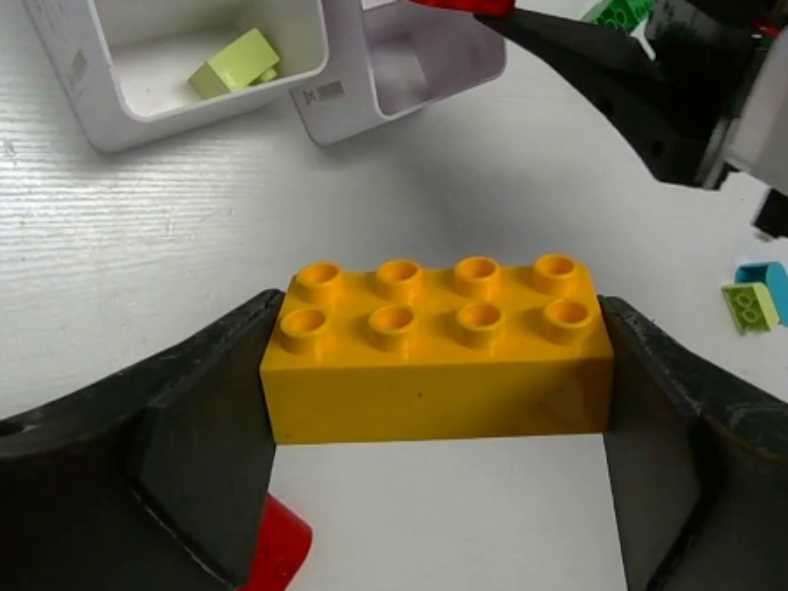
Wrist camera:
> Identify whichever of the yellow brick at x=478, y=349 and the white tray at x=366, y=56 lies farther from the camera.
The white tray is more distant.
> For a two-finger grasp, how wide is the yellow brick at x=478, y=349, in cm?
Approximately 3.3cm.
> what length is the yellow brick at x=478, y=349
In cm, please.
Probably 6.2cm.
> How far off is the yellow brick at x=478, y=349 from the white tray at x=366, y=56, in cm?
roughly 22.2cm
